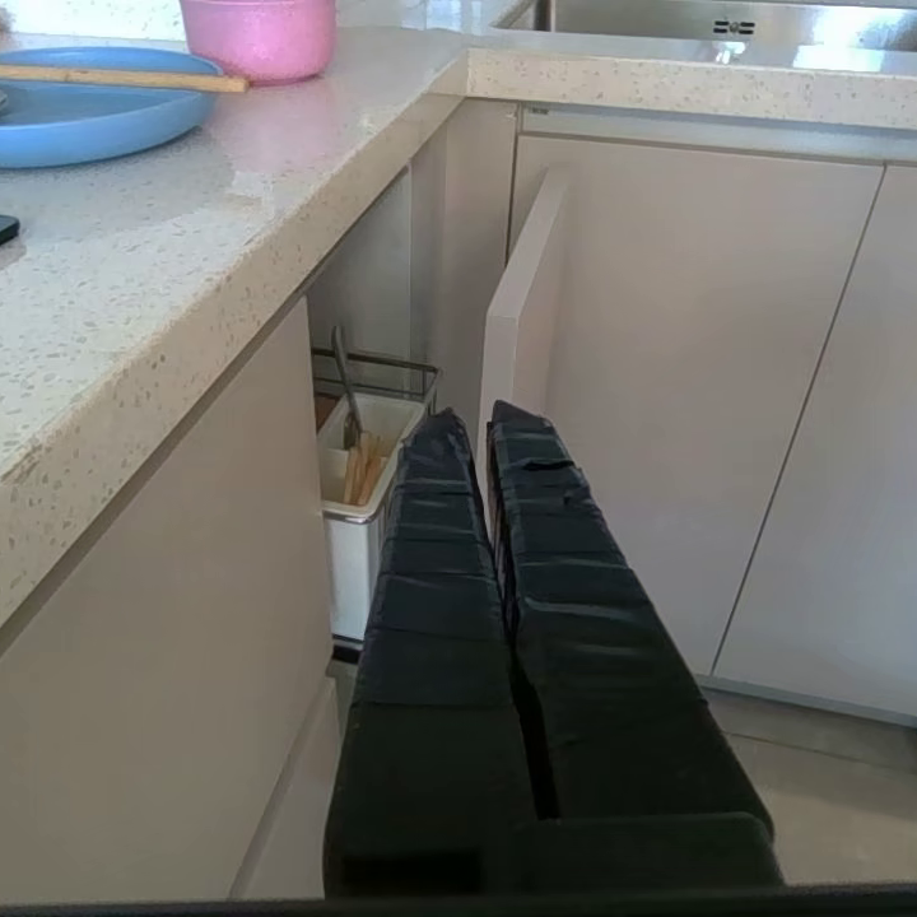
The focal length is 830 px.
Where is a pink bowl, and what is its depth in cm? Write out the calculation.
Position in the image: (268, 40)
Endpoints: (187, 42), (334, 42)
Size in pixels = 334 - 187 = 147 px
True size: about 10.2 cm
Distance = focal length * true size / size in pixels = 830 * 10.2 / 147 = 57.6 cm
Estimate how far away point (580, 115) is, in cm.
72.5
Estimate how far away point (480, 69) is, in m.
0.712
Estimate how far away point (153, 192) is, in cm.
40.4
